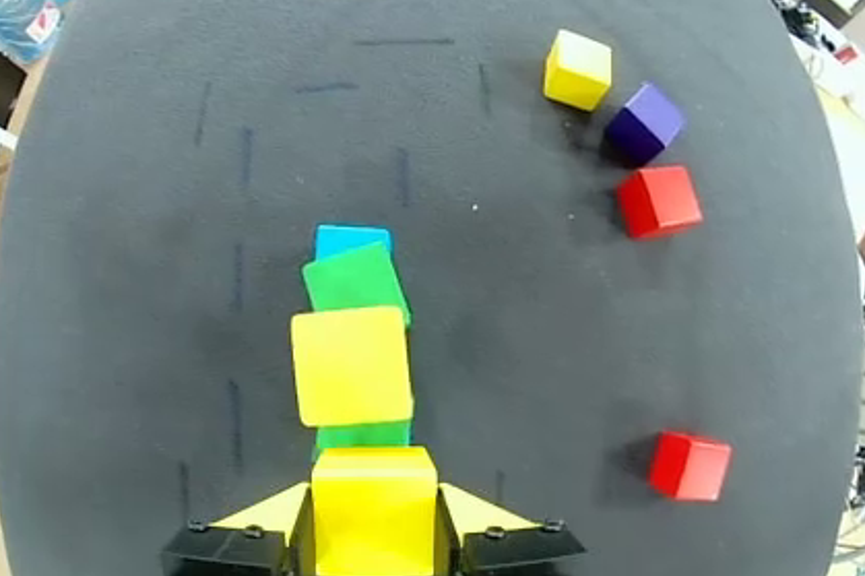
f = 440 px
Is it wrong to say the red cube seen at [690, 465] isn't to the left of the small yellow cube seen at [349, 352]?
no
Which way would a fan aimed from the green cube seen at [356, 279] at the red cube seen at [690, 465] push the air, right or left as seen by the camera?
right
